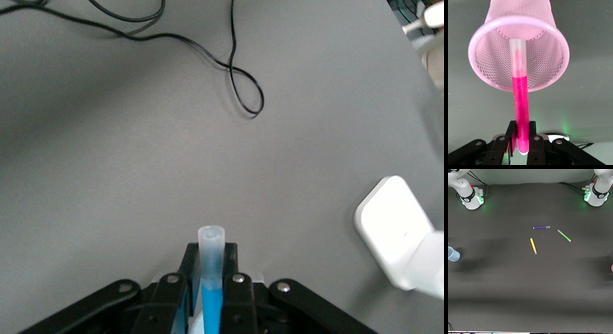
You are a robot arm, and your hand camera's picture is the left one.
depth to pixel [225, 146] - 14 inches
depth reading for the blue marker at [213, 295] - 6 inches
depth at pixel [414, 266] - 17 inches
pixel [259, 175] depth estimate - 15 inches
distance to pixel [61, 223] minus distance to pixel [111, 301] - 7 inches
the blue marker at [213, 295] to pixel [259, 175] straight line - 9 inches
